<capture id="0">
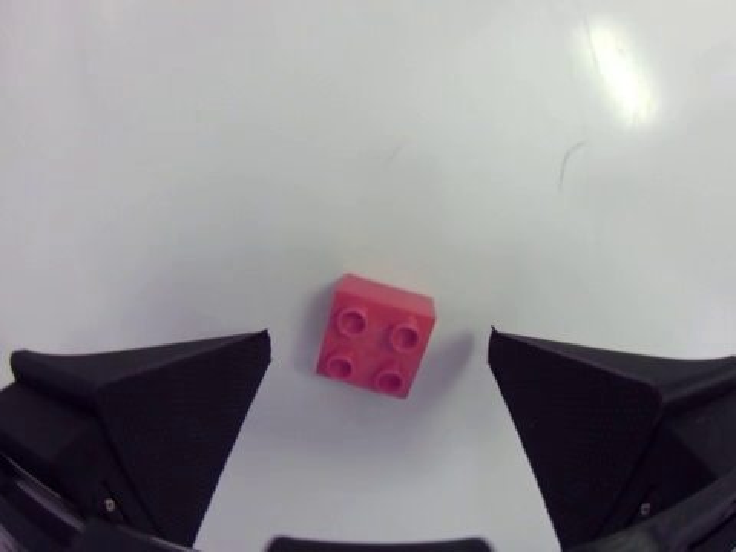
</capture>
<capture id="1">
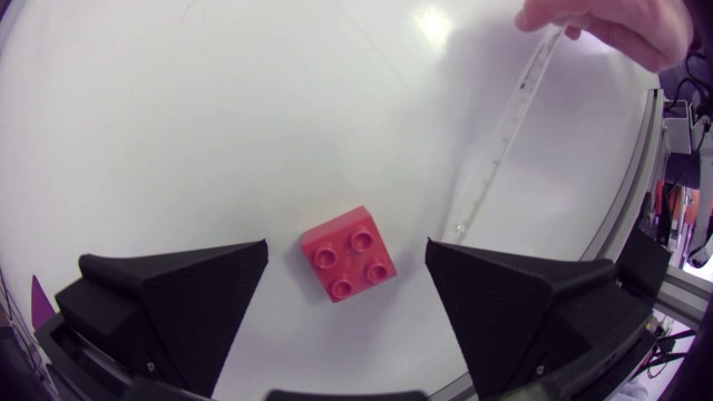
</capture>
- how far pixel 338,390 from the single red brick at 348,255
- 118 mm
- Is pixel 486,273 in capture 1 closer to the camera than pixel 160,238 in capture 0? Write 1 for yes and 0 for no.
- 1
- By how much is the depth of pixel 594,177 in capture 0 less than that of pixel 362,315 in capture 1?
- 23 mm
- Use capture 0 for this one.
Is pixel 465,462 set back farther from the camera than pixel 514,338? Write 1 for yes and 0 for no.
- 1
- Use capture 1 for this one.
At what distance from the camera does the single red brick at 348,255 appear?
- 103 mm
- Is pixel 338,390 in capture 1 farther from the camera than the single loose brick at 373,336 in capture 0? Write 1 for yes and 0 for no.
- 1
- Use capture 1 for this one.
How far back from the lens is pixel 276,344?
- 123 mm
